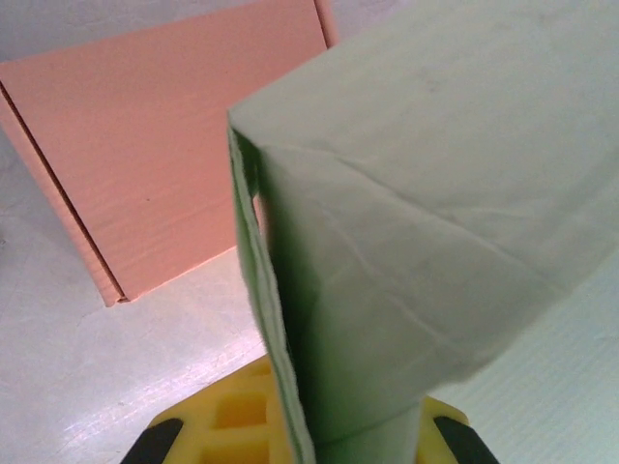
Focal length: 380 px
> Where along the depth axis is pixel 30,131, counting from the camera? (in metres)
about 0.141 metres
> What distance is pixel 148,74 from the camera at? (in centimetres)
about 15.6 centimetres
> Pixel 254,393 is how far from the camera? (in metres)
about 0.071 metres
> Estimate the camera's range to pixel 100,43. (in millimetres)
about 146 millimetres
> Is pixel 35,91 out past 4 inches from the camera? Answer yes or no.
yes
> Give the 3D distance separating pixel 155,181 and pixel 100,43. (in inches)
about 2.2 inches
